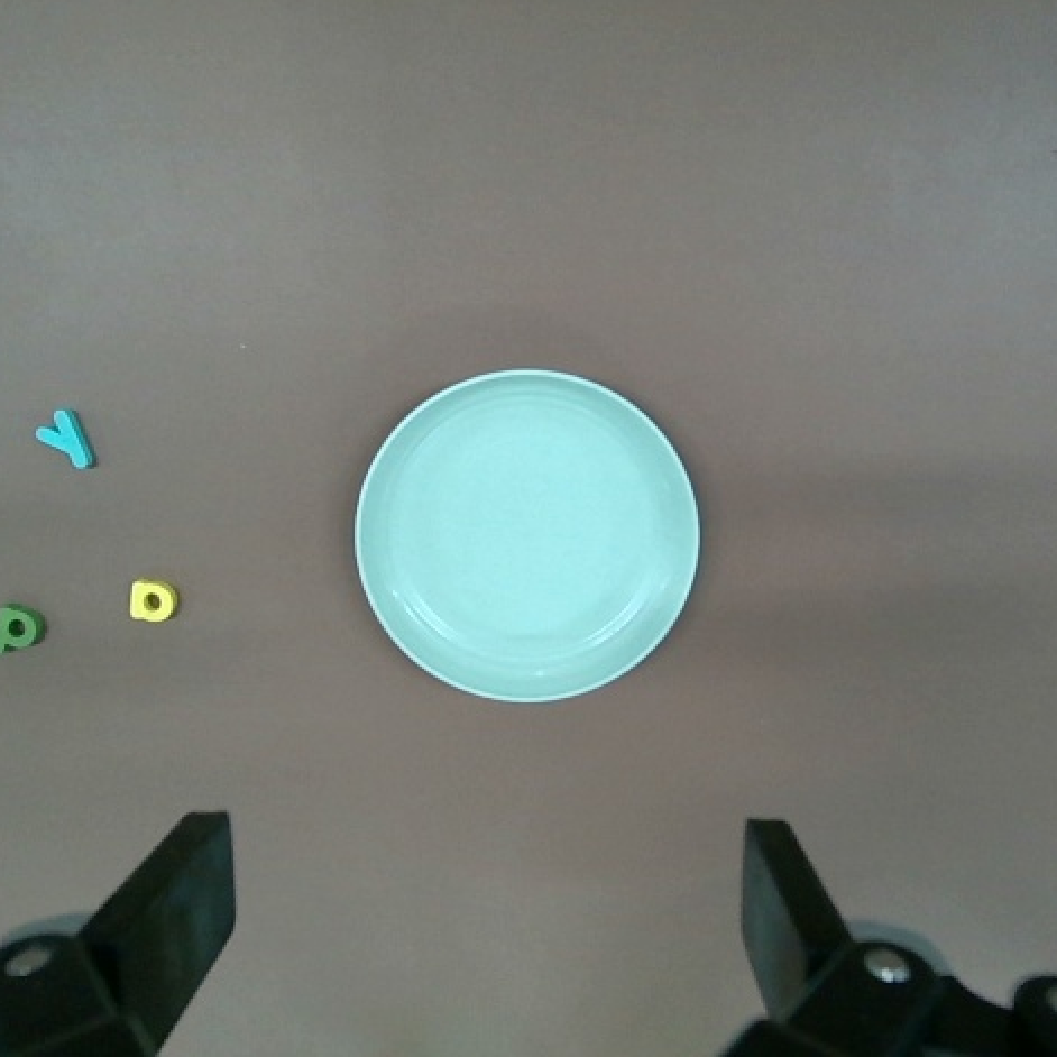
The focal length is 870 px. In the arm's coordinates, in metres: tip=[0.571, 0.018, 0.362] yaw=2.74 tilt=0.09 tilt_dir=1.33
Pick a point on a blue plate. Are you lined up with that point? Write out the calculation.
Blue plate: at (526, 535)
Spot straight below the gripper: (519, 497)
Error right in the image ≈ 0.003 m
Error up in the image ≈ -0.023 m
Image right, in the arm's axes = (cos(yaw), sin(yaw)) = (cos(2.74), sin(2.74)) = (-0.920, 0.391)
Image up, in the arm's axes = (-sin(yaw), cos(yaw)) = (-0.391, -0.920)
Move = error right · image right + error up · image up = 0.003 · (-0.920, 0.391) + (-0.023) · (-0.391, -0.920) = (0.006, 0.022) m
Target = tip + move = (0.571, 0.018) + (0.006, 0.022) = (0.577, 0.040) m
Length of the move = √(0.006² + 0.022²) = 0.023 m
Lined up (within 0.02 m)? 0.023 ≥ 0.02, so no
